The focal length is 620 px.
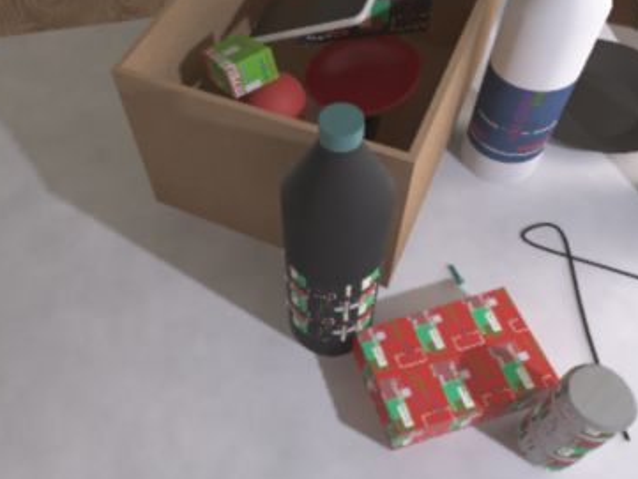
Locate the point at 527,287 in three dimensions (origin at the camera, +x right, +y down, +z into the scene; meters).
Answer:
(0.219, 0.049, 0.703)

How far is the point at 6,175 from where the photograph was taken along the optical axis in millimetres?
774

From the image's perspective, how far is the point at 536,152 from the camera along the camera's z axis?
73.5cm

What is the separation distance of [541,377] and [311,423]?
214 mm

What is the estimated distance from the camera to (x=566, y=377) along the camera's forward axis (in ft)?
1.685

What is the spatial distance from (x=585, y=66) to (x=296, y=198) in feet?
1.937

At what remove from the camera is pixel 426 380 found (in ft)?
1.927

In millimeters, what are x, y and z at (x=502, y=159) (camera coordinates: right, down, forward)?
(206, -92, 737)

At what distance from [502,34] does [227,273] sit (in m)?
0.379

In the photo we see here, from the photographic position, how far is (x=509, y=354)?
0.603 metres

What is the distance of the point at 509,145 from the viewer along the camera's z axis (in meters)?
0.715

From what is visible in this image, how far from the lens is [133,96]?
589 millimetres

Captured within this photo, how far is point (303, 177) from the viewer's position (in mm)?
449

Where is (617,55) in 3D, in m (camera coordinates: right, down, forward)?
(0.390, -0.245, 0.867)

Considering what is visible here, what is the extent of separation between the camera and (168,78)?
664 millimetres
